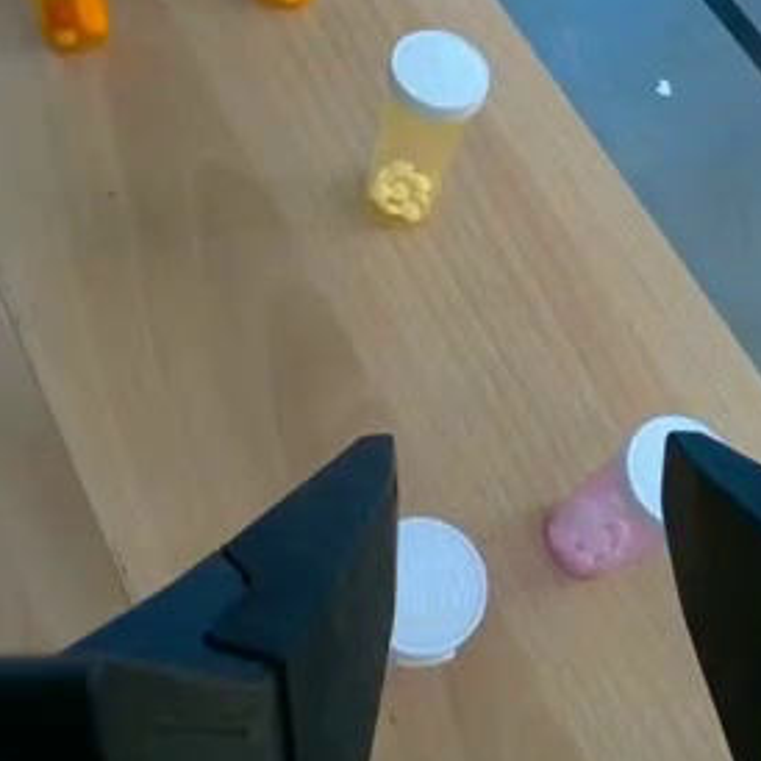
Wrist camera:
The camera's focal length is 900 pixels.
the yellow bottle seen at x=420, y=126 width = 2.3 cm.
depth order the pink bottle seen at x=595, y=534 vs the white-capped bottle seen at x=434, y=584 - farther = The pink bottle.
